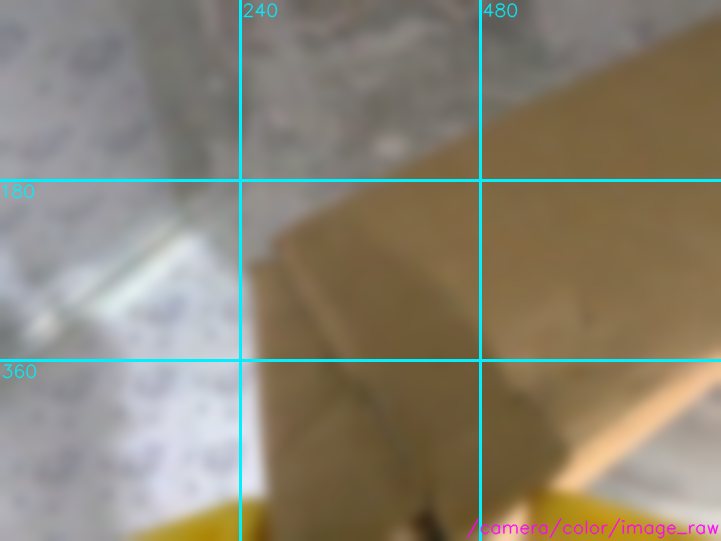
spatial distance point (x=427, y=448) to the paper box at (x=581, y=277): 3.6 centimeters.
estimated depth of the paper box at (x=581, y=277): 9.8 centimeters.
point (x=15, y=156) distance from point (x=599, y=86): 52.6 centimeters.
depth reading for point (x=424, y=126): 32.0 centimeters.
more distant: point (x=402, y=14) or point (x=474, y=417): Point (x=402, y=14).
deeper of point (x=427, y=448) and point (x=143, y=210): Point (x=143, y=210).
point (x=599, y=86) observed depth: 11.8 centimeters.
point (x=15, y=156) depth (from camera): 53.4 centimeters.
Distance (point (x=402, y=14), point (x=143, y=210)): 53.8 centimeters.
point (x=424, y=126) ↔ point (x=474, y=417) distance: 24.9 centimeters.
